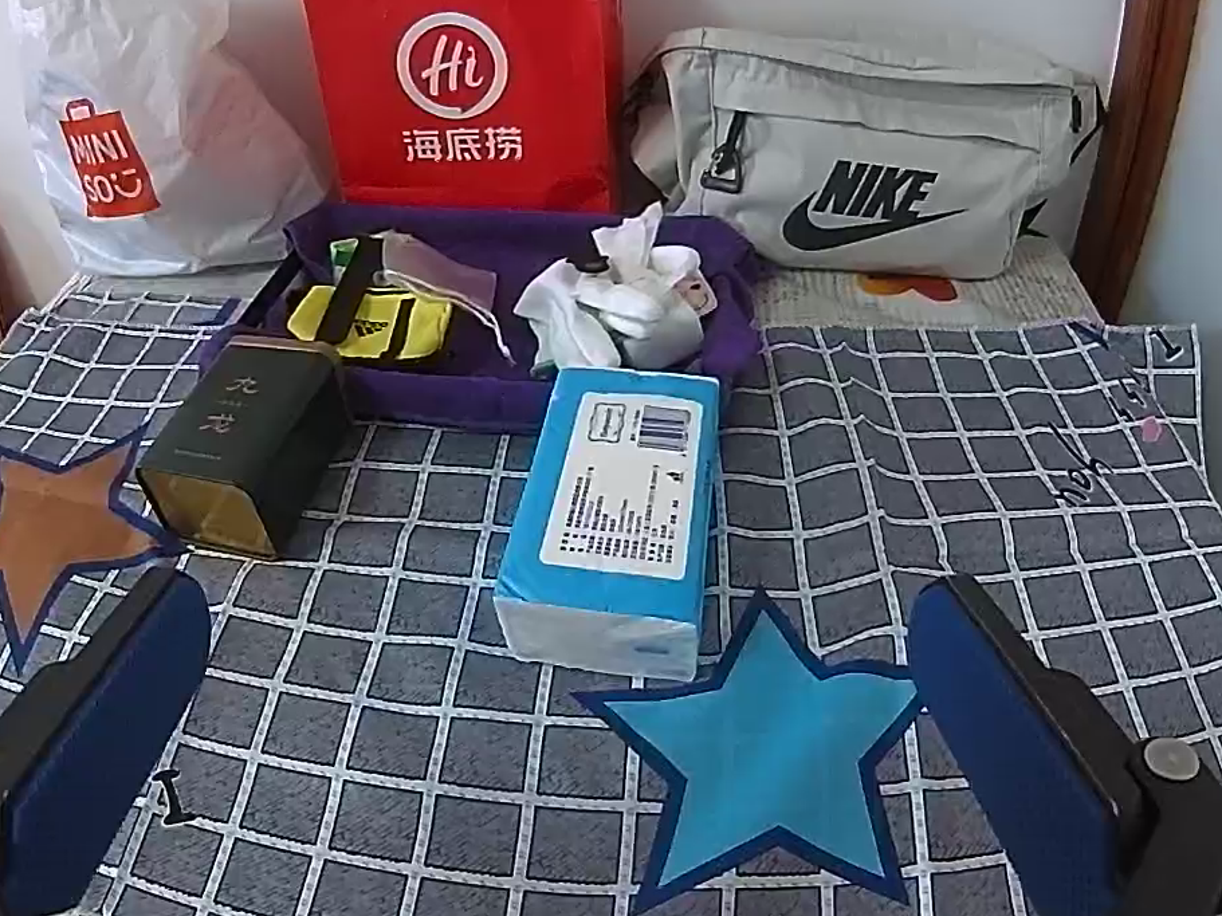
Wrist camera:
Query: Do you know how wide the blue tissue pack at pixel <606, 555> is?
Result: 8.9 centimeters
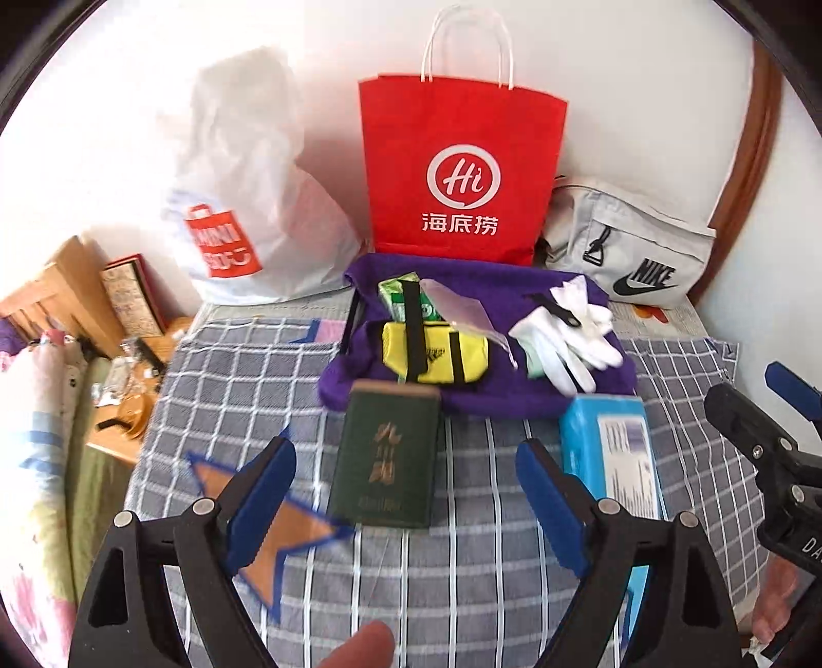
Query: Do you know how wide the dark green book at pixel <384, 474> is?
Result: 7.6 centimeters
